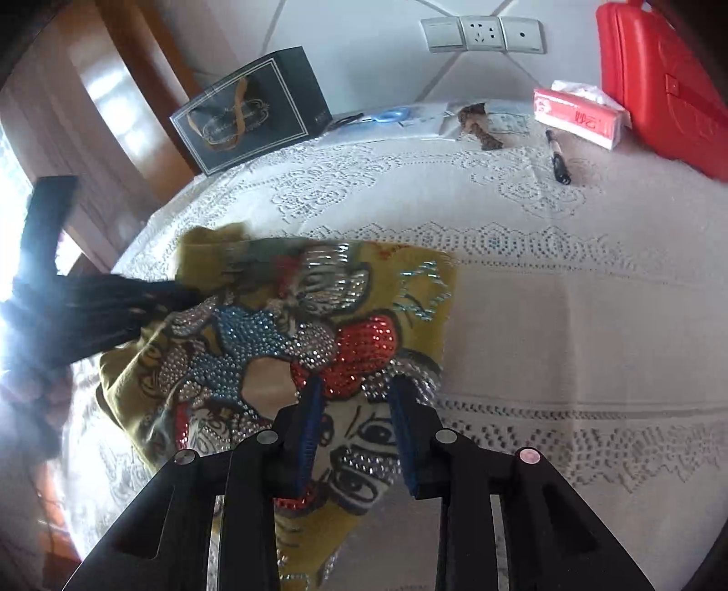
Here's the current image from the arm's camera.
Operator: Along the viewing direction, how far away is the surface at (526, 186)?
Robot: approx. 7.5 in
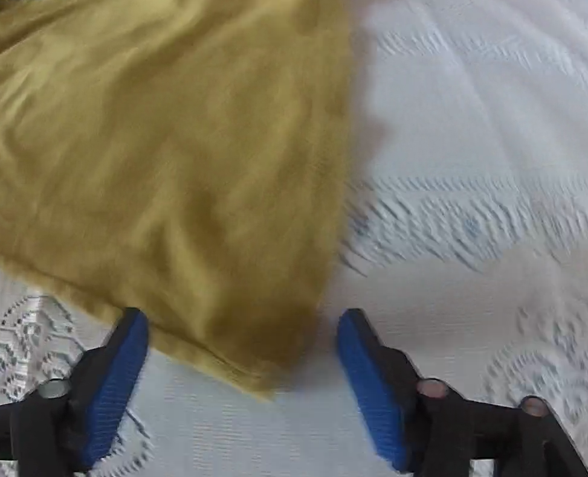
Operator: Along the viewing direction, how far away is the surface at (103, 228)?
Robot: approx. 5.8 in
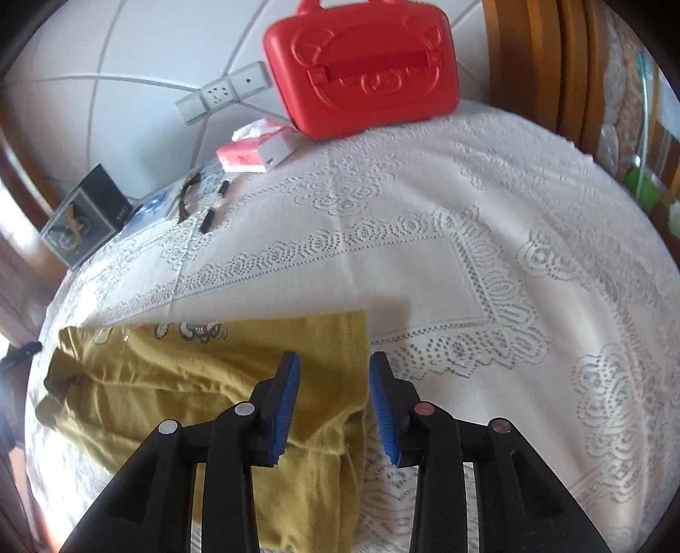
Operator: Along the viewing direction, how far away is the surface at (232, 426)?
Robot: approx. 2.7 in
